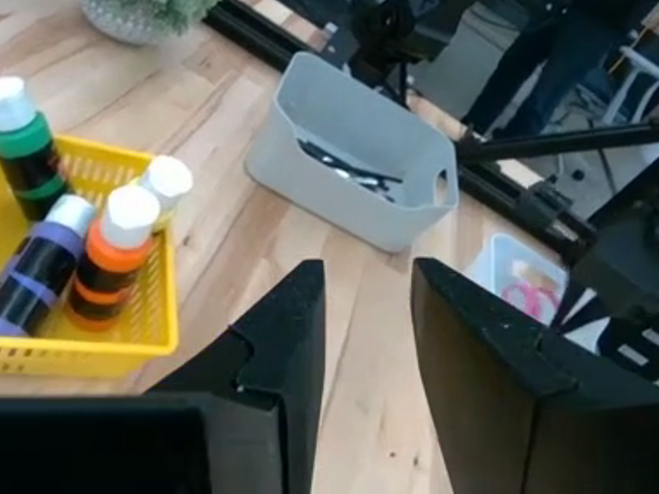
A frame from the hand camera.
A gripper closing on the orange bottle located at <121, 234> needs an opening of about 3 cm.
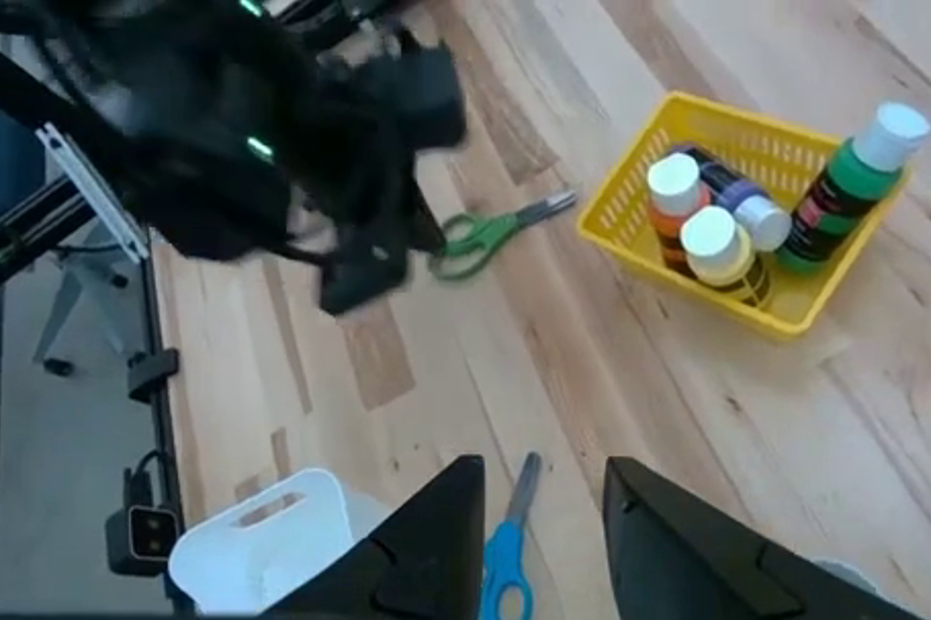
A gripper closing on the green bottle located at <858, 179> needs an opening of about 3 cm.
